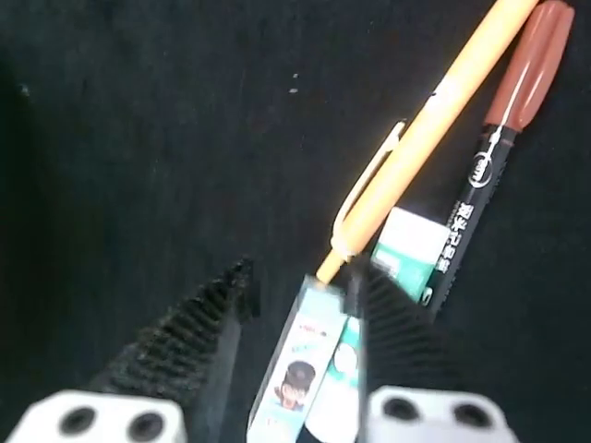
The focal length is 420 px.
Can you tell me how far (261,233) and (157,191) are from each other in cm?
4.0

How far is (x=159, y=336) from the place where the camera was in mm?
97

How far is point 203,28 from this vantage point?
0.142m

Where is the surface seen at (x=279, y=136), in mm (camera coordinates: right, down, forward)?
(-4, -28, 146)

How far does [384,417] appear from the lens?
74 millimetres

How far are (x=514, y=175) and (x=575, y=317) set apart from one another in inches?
2.27

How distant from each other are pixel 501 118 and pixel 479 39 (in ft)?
0.087

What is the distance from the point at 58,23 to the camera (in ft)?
0.465

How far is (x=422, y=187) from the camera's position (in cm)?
14.8

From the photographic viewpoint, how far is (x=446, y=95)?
13.6cm

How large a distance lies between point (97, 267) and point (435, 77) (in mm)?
136

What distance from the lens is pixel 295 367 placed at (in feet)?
0.465

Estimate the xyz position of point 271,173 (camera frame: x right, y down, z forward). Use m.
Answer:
(-0.006, -0.015, 0.147)

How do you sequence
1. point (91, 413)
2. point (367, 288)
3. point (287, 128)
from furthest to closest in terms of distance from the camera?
point (287, 128)
point (367, 288)
point (91, 413)

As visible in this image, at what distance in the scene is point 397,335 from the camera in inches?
3.86

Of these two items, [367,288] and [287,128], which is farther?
[287,128]

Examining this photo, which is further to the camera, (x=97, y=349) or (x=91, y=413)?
(x=97, y=349)

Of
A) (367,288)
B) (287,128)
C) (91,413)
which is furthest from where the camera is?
(287,128)

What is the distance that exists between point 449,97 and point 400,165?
26 mm

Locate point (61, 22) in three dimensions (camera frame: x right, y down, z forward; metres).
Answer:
(-0.077, -0.066, 0.142)

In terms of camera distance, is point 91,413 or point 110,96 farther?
point 110,96

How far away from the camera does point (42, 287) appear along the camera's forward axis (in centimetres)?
15.3

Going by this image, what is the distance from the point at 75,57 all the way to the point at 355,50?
0.313 ft
